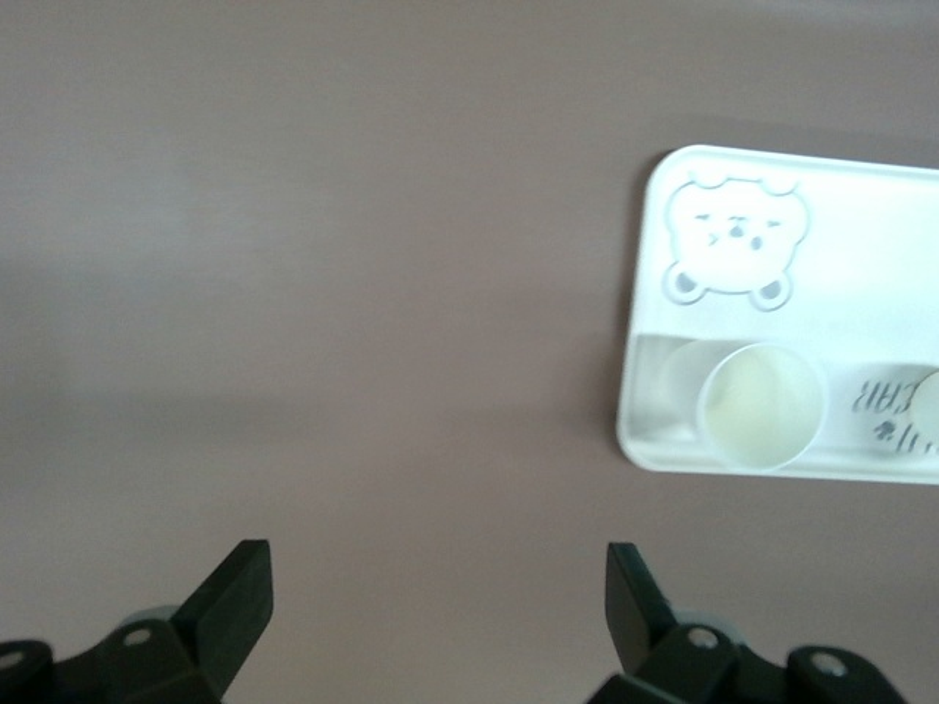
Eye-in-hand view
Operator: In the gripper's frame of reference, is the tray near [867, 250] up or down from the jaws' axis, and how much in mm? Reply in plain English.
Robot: Offset is 117 mm up.
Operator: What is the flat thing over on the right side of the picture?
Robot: It's a white tray with rounded corners and a bear design on it.
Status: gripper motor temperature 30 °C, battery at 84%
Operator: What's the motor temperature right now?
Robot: 30 °C
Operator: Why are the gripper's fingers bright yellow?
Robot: They aren't yellow; the gripper's fingers are black.
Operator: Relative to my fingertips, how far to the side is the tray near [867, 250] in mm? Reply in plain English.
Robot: 286 mm to the right, roughly.
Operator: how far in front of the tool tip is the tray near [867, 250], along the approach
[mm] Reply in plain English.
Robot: The tray near [867, 250] is 243 mm ahead.
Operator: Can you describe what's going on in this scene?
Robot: A white tray with a bear design sits on a plain brownish-grey surface, cut off by the right edge of the view. A pale round cup-like object stands on it, with part of another round white item at the edge. Two dark gripper fingers reach in from the bottom, and they aren't holding anything.
